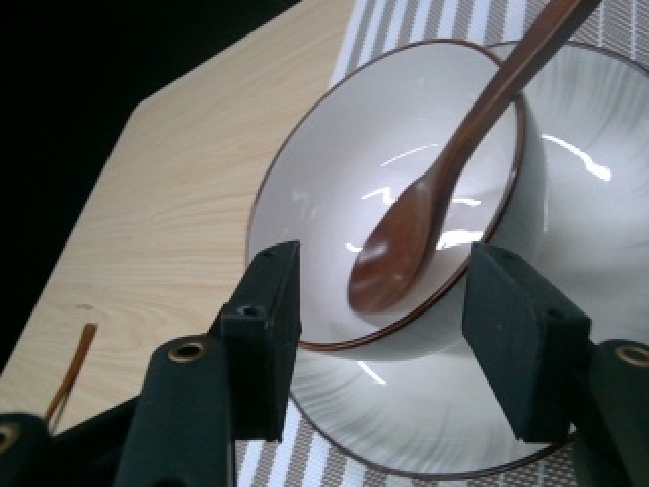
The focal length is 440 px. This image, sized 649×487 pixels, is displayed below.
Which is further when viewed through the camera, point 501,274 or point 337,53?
point 337,53

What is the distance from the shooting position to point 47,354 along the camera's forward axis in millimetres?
508

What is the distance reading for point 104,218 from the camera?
0.585 meters

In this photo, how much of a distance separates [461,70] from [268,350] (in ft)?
0.397

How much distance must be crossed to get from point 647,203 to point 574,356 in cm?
10.8

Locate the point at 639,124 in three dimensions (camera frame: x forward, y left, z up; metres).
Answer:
(0.148, -0.109, 0.041)

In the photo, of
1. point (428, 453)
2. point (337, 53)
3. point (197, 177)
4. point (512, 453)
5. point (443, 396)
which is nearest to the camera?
point (512, 453)

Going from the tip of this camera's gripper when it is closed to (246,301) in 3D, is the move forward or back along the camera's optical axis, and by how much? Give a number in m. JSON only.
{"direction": "back", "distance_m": 0.034}

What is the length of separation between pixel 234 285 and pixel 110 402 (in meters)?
0.156

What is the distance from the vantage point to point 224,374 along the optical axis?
2.52 inches

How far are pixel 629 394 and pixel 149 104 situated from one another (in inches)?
28.93

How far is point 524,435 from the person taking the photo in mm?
73

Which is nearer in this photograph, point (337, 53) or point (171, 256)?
point (337, 53)

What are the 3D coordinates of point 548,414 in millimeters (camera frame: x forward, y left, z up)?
(71, -37, -28)

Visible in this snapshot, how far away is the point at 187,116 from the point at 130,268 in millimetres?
198

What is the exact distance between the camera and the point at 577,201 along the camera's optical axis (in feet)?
0.545

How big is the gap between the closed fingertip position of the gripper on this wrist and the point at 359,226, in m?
0.080

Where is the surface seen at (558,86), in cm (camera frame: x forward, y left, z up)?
(17.5, -9.5, 6.4)

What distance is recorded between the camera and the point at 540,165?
0.120 metres

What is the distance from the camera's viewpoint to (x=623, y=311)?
0.448 feet

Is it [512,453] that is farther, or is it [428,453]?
[428,453]

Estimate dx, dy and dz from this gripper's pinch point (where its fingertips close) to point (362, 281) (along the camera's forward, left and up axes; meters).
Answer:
(0.056, -0.002, -0.008)

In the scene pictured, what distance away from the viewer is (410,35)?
0.297 m

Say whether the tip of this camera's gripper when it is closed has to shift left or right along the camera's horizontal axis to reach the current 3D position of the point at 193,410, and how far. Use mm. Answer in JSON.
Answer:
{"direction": "left", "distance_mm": 30}

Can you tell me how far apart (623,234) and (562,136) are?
0.169 ft

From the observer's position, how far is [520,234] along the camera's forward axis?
11.5cm

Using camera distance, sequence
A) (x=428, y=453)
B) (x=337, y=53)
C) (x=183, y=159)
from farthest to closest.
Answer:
1. (x=183, y=159)
2. (x=337, y=53)
3. (x=428, y=453)
